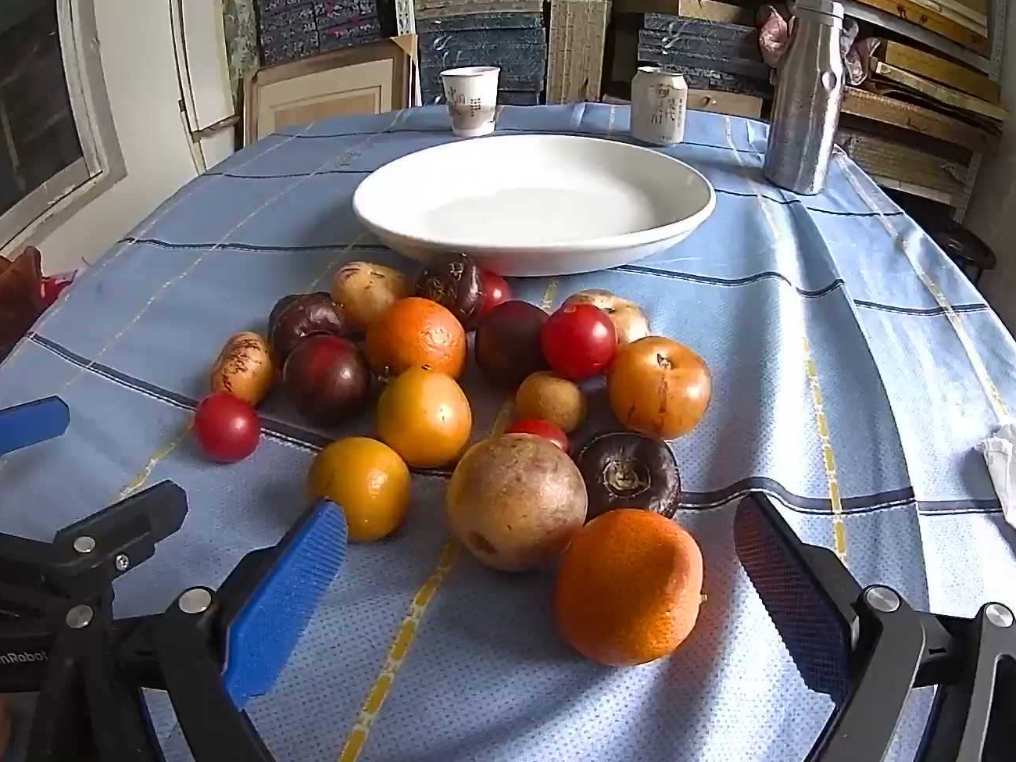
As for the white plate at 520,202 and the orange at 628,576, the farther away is the white plate.
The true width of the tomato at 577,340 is 1.2in.
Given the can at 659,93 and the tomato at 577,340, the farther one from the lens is the can.
